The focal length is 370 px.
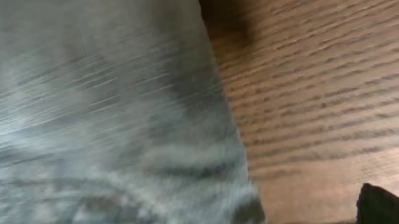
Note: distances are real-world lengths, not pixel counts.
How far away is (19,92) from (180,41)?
0.08m

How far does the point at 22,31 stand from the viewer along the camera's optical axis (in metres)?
0.16

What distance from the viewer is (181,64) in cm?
15.2

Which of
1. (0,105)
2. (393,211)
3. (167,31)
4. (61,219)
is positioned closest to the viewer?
(393,211)

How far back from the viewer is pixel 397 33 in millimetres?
136

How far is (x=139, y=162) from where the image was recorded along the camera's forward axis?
173mm

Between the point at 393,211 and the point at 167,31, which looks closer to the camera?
the point at 393,211

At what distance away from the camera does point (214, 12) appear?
5.59 inches

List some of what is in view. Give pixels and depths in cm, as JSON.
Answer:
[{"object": "jeans", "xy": [18, 67], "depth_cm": 16.4}]

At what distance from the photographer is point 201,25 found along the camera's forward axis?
0.14 meters

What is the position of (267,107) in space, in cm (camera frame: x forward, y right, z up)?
(15.4, 2.7, 0.2)

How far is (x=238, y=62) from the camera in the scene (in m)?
0.15

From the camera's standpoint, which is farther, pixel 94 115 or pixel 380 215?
pixel 94 115

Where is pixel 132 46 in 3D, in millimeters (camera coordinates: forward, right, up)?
(151, -28, 27)

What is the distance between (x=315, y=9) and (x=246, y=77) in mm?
35

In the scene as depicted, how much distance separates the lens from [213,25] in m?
0.14

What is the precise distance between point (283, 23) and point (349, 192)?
0.246 ft
